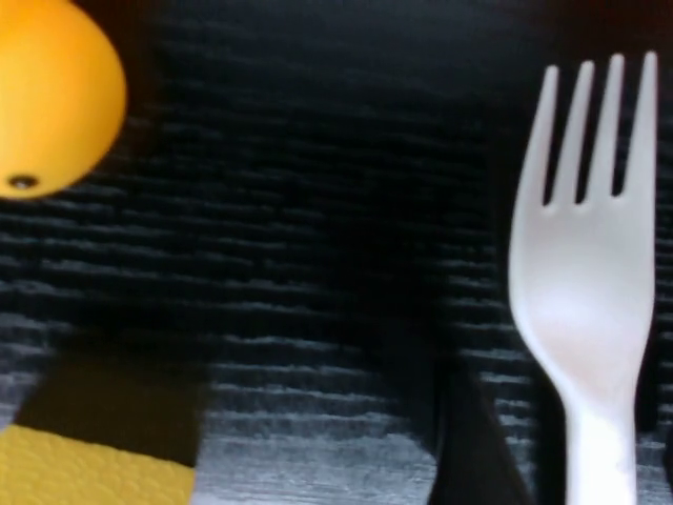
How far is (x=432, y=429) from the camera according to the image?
0.121m

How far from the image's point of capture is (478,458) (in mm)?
82

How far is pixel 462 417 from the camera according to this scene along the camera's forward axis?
9.3 centimetres

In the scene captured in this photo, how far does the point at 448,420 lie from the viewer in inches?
3.65

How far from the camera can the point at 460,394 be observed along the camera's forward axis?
10.0 centimetres

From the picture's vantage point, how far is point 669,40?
0.111m
